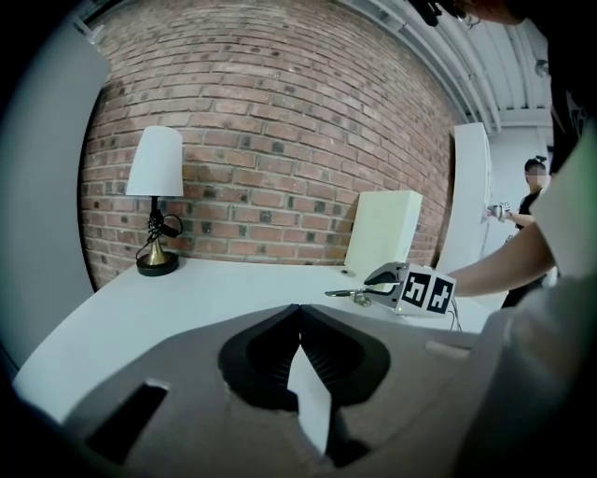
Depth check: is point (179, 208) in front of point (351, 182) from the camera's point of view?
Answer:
yep
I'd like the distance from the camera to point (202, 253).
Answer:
434 millimetres
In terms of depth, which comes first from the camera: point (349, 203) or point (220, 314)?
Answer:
point (220, 314)
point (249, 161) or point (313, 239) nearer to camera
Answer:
point (249, 161)
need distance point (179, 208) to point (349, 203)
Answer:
623 millimetres
